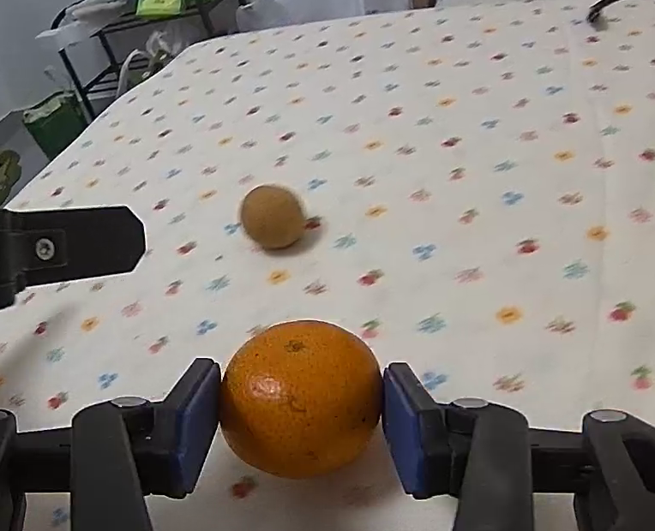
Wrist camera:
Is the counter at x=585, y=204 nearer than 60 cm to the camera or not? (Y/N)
Y
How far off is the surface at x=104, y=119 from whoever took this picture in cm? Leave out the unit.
41
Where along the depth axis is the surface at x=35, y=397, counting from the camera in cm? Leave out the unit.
23
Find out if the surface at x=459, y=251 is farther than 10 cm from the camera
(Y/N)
Y
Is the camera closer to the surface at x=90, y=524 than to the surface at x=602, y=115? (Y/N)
Y
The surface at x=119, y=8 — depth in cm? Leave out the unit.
174
